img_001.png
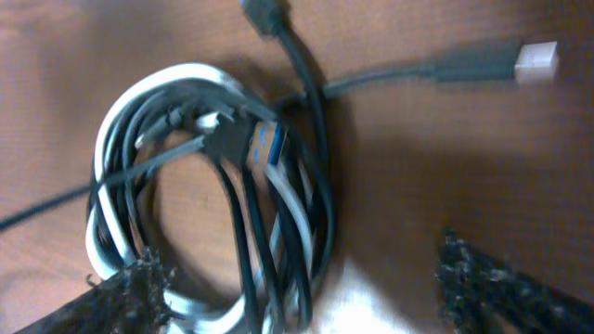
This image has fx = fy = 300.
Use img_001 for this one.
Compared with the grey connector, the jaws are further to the left in the image.
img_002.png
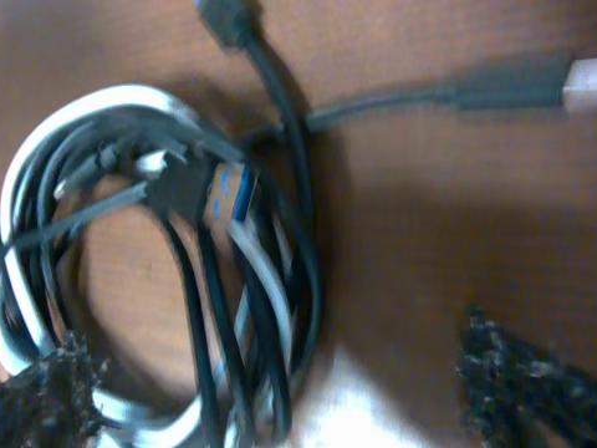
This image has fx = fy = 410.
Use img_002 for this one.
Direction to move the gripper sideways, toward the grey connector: right.
